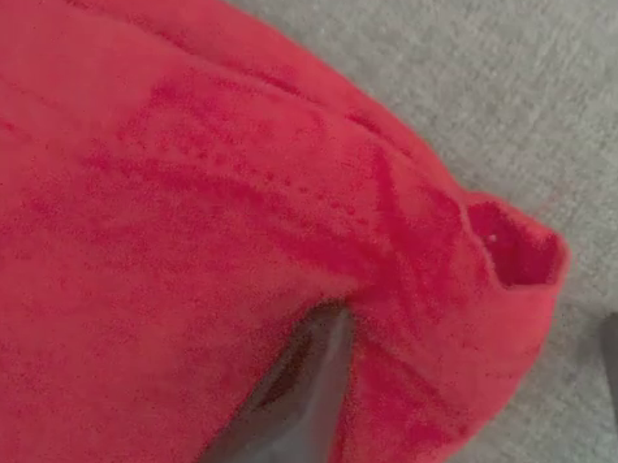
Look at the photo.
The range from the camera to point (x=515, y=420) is 110 mm.
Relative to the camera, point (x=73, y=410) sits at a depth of 127 mm.
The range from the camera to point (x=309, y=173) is 113 mm.
